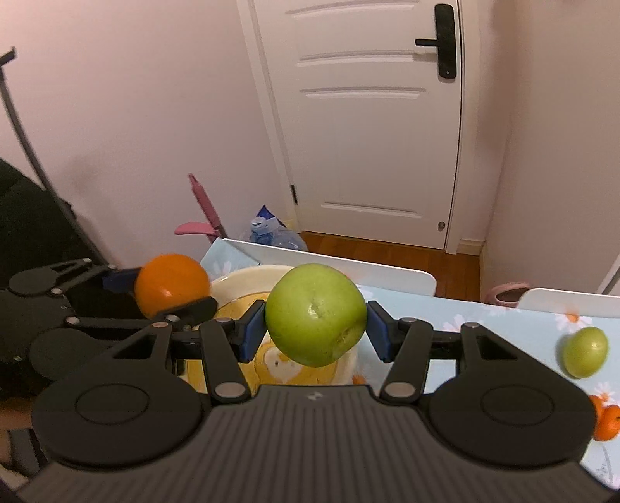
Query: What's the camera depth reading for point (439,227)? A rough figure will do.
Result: Point (439,227) sits about 126 cm away.
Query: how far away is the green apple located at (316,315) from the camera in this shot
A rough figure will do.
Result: About 12 cm.
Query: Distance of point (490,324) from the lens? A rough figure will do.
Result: 26 cm or so.
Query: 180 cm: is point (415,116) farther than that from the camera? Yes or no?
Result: No.
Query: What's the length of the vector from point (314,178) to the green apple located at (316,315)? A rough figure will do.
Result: Somewhere around 126 cm.
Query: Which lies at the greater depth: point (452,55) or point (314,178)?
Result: Point (314,178), I'd say.
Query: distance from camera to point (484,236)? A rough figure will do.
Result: About 119 cm from the camera.
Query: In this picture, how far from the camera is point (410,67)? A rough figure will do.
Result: Estimated at 84 cm.
